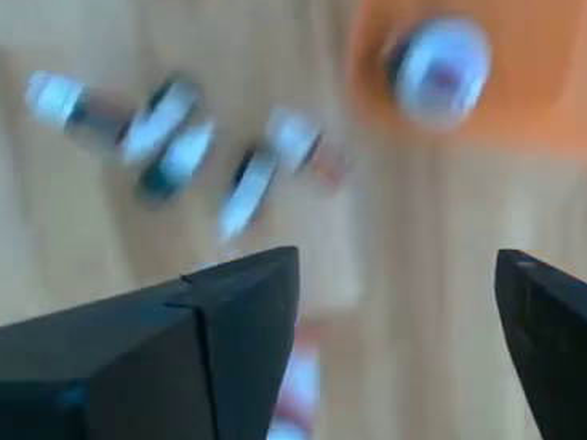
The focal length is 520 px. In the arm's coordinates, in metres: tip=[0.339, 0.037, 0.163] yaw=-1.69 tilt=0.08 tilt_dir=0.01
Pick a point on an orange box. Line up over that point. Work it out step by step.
Orange box: at (538, 4)
Spot straight below the gripper: (382, 134)
Offset right in the image ≈ 0.075 m
Offset up in the image ≈ 0.060 m
Image right, in the arm's axes = (cos(yaw), sin(yaw)) = (cos(-1.69), sin(-1.69)) = (-0.119, -0.993)
Image up, in the arm's axes = (-sin(yaw), cos(yaw)) = (0.993, -0.119)
Move = offset right × image right + offset up × image up = 0.075 × (-0.119, -0.993) + 0.060 × (0.993, -0.119) = (0.051, -0.082) m
Goal = tip + move = (0.339, 0.037) + (0.051, -0.082) = (0.390, -0.045) m
Distance to move = √(0.051² + (-0.082)²) = 0.097 m
Lined up before moving (within 0.02 m)? 0.097 ≥ 0.02, so no
